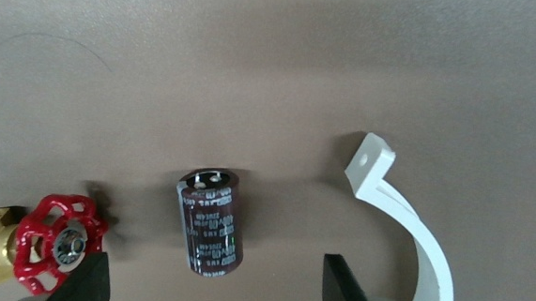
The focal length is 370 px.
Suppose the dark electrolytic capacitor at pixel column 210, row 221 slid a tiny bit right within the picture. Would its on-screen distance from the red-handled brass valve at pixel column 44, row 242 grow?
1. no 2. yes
2
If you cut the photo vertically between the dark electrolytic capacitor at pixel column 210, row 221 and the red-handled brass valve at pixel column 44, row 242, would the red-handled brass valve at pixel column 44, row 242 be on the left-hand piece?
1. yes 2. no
1
